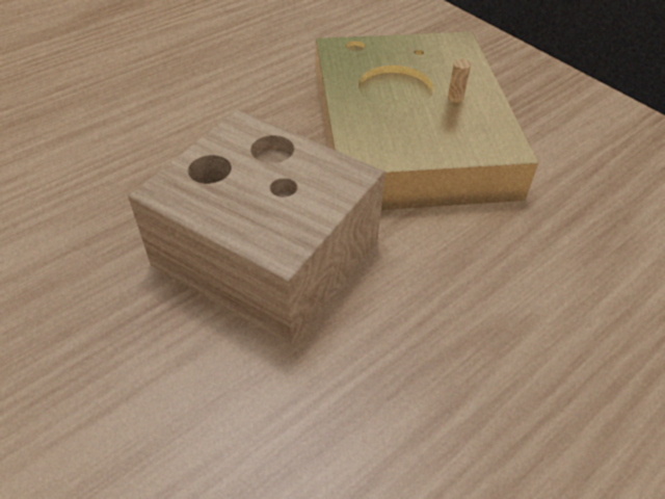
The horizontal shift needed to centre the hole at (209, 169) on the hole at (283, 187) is 4 cm.
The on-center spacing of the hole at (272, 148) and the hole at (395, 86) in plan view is 12 cm.
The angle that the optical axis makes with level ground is 49°.
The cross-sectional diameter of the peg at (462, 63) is 1 cm.
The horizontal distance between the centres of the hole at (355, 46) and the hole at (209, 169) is 18 cm.
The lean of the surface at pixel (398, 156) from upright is 90°.
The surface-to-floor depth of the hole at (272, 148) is 1 cm.
